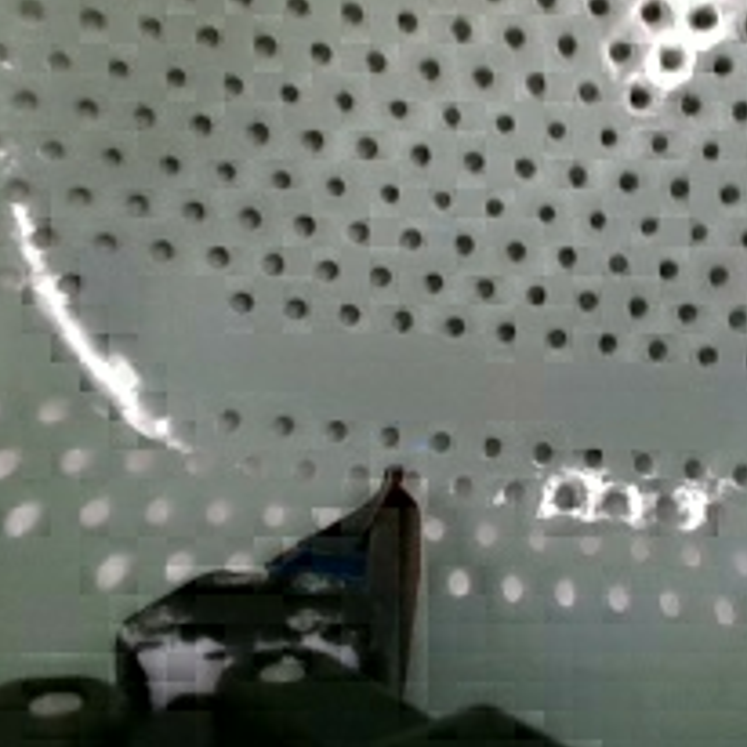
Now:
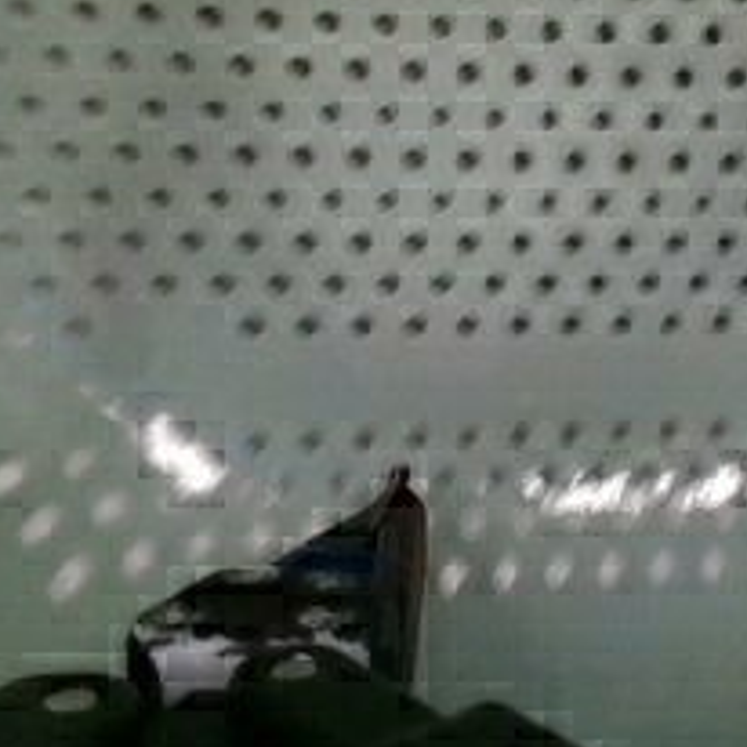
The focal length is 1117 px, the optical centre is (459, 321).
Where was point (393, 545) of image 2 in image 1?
on the gripper
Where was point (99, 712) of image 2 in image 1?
on the gripper
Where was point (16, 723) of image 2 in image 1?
on the gripper
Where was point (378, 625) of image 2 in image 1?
on the gripper
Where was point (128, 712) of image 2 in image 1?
on the gripper
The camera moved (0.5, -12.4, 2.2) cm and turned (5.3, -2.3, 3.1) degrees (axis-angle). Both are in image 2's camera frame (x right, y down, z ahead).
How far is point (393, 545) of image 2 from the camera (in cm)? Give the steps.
Match in image 1: it moves with the camera, so can't triangulate
Estimated depth ≈ 13.5 cm
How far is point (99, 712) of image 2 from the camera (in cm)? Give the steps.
Match in image 1: it moves with the camera, so can't triangulate
Estimated depth ≈ 9.5 cm
